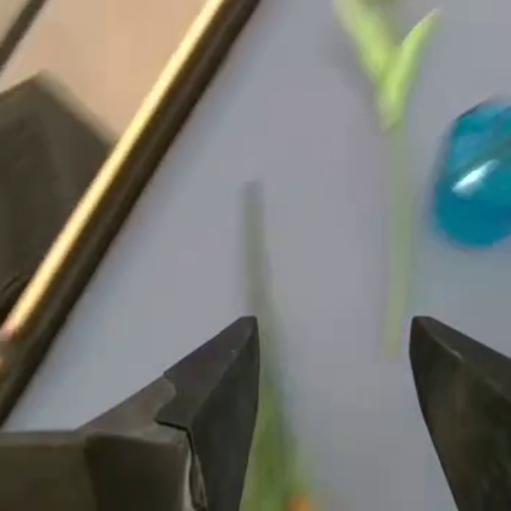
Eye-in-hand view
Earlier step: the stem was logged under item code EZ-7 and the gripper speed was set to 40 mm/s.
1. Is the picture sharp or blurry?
Blurry
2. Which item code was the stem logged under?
The stem was logged under item code EZ-7.
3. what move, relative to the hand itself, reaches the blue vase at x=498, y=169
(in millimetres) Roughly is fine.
In the end effector's own frame, reaching the blue vase at x=498, y=169 takes a move of 93 millimetres to the right, 19 millimetres up and 136 millimetres forward.
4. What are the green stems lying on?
The green stems are lying on a pale grey surface.
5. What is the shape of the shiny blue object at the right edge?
Rounded
